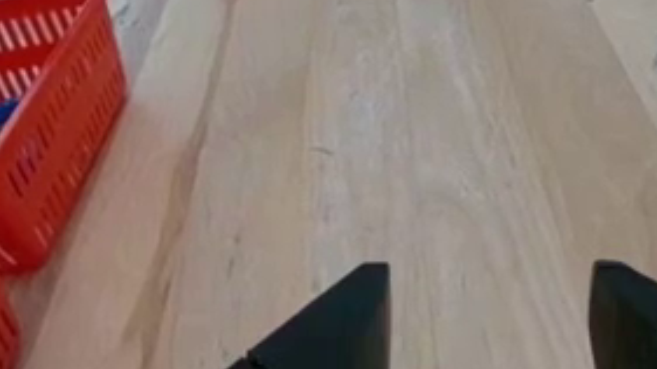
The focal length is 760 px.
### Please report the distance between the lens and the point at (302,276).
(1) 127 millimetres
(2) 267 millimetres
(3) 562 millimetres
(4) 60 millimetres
2

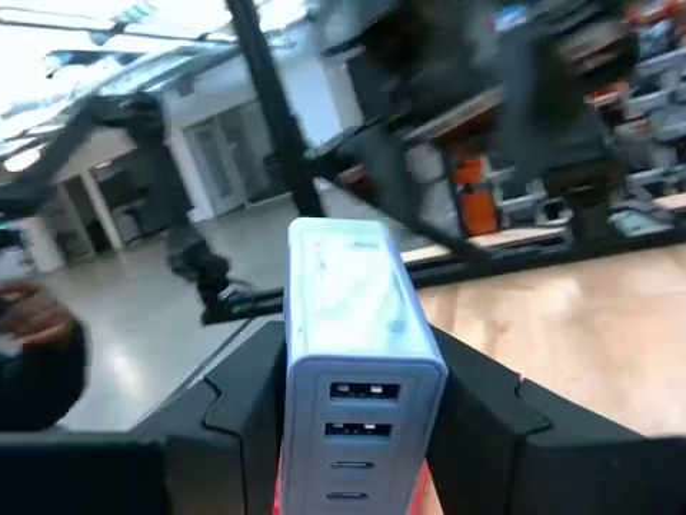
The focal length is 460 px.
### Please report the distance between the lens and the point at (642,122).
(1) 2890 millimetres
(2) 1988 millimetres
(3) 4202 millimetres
2

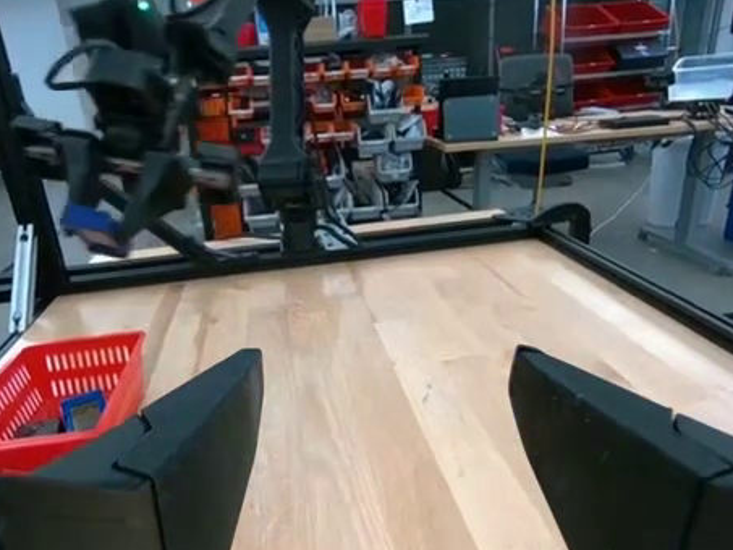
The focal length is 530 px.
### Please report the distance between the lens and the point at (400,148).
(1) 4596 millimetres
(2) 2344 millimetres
2

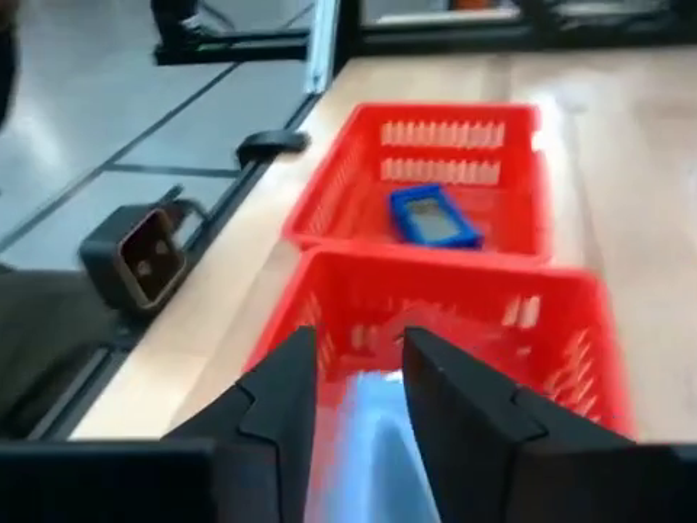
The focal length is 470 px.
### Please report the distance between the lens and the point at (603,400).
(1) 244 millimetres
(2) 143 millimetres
2

